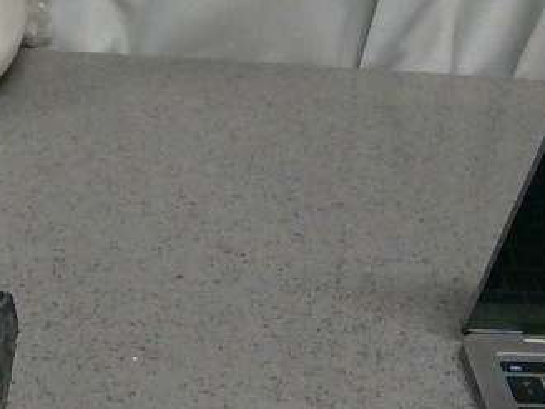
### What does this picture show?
It shows a mostly empty speckled grey surface with part of an open laptop on the right and pale fabric behind.

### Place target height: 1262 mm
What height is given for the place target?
The place target height is given as 1262 mm.

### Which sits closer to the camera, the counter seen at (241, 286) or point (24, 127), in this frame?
counter seen at (241, 286)

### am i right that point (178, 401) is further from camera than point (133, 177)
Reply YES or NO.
NO

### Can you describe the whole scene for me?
A grey speckled surface fills most of the view and is mostly bare. Part of an open laptop shows at the right edge, with a dark object at the lower left and a rounded white object at the upper left. Pale, draped fabric hangs along the back.

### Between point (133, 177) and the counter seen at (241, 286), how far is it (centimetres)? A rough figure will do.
13

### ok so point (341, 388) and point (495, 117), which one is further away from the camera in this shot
point (495, 117)

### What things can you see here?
Speckled surface, laptop, pale fabric, rounded white object, dark object

